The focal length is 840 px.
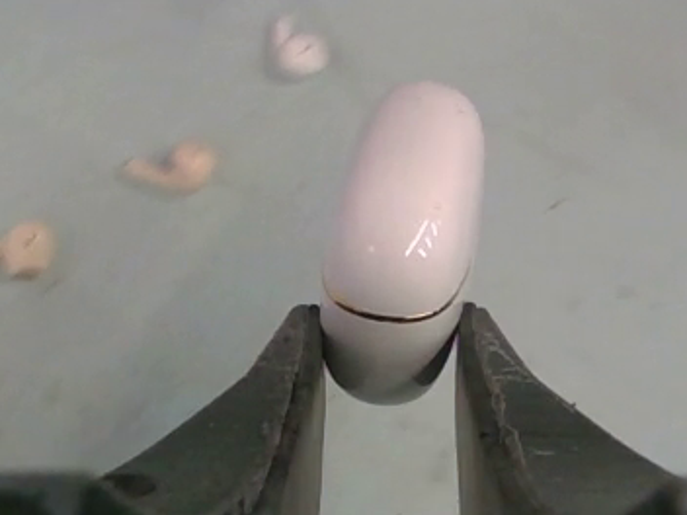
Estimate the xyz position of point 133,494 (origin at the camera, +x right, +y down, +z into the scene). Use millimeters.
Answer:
(-17, 20, 72)

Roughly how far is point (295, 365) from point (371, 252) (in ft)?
0.065

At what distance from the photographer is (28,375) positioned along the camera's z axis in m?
0.263

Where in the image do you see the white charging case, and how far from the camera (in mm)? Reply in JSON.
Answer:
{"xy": [408, 192], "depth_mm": 124}

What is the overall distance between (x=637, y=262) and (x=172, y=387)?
0.494 ft

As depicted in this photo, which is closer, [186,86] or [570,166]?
[570,166]

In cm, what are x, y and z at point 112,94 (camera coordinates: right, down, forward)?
(-8.4, -6.0, 31.3)

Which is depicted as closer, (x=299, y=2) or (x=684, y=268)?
(x=684, y=268)

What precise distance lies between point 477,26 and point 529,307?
0.119 m

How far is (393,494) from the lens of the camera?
0.237 m

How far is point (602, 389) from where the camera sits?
0.808ft

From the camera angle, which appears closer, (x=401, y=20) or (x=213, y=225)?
(x=213, y=225)

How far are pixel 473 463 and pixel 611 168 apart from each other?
0.200 meters

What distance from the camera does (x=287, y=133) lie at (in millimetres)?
299

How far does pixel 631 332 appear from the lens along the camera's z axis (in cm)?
25.4

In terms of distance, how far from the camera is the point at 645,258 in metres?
0.265

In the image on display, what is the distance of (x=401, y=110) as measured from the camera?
13.5 cm

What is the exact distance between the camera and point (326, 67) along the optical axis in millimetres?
313
